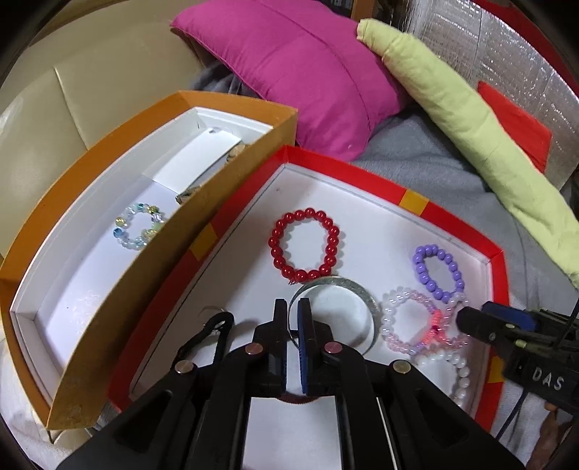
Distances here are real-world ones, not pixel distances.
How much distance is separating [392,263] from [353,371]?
0.126 meters

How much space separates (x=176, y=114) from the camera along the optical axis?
0.806 ft

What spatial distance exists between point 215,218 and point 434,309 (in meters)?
0.185

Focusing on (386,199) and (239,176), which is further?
(386,199)

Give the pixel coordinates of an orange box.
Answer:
[108, 289]

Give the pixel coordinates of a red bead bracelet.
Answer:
[274, 242]

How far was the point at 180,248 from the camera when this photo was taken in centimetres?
13.9

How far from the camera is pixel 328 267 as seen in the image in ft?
0.529

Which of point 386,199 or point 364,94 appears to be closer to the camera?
point 386,199

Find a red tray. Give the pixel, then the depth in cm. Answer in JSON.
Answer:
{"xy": [412, 200], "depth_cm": 18.5}

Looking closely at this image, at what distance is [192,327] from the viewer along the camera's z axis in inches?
5.53

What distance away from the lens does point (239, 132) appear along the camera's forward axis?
0.231 meters

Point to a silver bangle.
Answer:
(369, 300)

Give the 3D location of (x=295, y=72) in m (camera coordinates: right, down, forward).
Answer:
(0.008, -0.213, 0.207)

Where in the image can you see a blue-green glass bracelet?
[139, 226]

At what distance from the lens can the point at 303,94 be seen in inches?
8.44

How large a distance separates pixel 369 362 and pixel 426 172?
11.39 inches

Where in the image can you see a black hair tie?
[217, 321]

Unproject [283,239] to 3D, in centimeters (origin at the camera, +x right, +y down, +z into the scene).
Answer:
(-0.4, -0.7, 17.9)

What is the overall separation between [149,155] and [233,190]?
0.457ft

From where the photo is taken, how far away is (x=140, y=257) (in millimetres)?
108

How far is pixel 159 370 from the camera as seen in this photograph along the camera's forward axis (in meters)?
0.122
